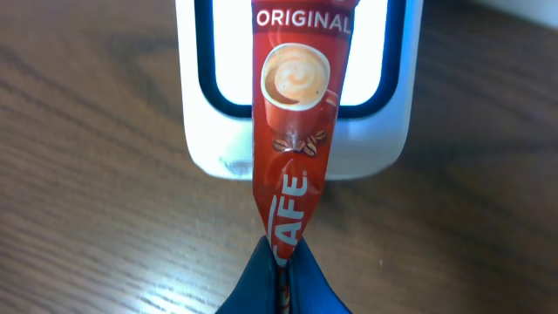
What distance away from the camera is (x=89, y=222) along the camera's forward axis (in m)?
0.166

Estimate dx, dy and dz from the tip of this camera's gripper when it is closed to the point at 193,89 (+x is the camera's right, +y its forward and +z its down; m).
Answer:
(-0.030, 0.009, -0.059)

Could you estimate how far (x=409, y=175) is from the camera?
0.170 meters

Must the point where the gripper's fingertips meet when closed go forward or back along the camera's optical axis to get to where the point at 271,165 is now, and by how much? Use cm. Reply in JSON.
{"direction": "back", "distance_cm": 2.4}

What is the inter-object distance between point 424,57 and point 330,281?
0.149 metres

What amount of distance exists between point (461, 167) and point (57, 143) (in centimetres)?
24.6

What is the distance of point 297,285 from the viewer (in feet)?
0.209

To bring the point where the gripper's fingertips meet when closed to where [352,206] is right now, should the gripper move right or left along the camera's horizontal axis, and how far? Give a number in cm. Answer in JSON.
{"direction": "right", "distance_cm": 4.6}

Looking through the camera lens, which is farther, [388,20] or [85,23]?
[85,23]

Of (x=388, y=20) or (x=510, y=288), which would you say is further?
(x=510, y=288)

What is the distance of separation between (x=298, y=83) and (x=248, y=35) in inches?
1.67

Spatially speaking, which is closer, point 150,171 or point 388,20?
point 388,20

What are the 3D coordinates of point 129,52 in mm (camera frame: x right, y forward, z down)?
(-92, 175, -64)

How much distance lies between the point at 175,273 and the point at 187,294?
0.046 feet

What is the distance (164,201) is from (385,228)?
0.435 ft

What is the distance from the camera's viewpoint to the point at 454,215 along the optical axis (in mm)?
168

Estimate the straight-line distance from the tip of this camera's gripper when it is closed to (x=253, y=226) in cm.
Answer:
7.4

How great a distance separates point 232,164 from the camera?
0.362 ft

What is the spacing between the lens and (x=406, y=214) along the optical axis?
0.168 m

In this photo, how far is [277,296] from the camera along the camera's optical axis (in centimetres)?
6.4

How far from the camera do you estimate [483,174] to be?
0.170m

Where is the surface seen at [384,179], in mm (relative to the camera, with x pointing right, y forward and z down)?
(65, 170, 14)

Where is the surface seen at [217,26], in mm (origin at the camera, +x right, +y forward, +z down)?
(-20, 97, -45)

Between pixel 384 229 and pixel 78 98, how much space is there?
0.202m

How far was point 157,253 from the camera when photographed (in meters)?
0.165
